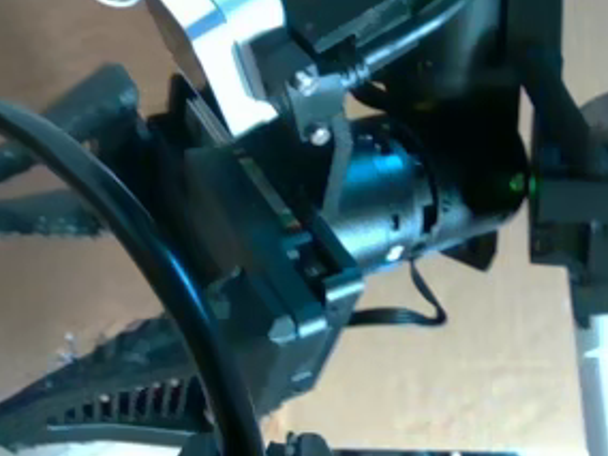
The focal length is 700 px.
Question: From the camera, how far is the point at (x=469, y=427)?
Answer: The camera is 95.5 centimetres from the point at (x=469, y=427).

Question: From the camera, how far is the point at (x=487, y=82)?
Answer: The camera is 24.0 centimetres from the point at (x=487, y=82).

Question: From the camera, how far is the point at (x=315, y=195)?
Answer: The camera is 20.4 centimetres from the point at (x=315, y=195).

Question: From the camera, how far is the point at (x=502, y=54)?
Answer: The camera is 23.7 centimetres from the point at (x=502, y=54).

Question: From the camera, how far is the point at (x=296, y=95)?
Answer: The camera is 16.3 centimetres from the point at (x=296, y=95).

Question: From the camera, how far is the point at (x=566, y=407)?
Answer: The camera is 91.0 centimetres from the point at (x=566, y=407).

